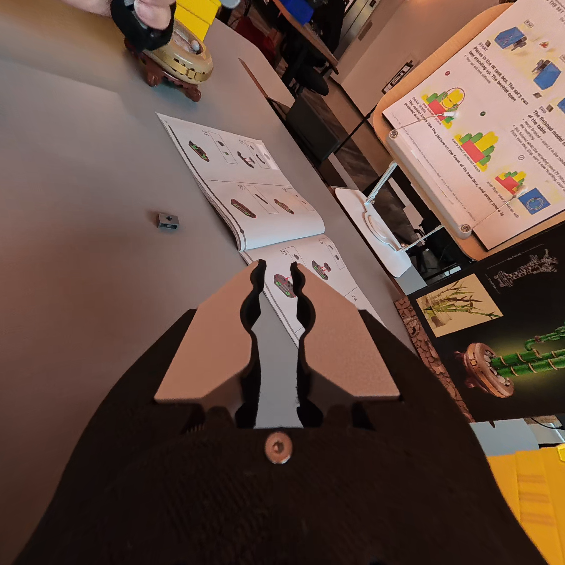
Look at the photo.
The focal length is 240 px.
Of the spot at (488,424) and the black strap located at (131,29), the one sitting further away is the spot at (488,424).
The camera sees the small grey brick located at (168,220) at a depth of 20.3 cm.
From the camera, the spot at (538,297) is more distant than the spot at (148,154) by 4.7 cm.
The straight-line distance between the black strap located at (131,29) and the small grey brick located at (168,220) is 14.7 cm.
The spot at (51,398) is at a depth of 11.8 cm.
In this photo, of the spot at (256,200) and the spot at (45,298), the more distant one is the spot at (256,200).
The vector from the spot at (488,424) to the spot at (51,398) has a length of 57.9 cm.
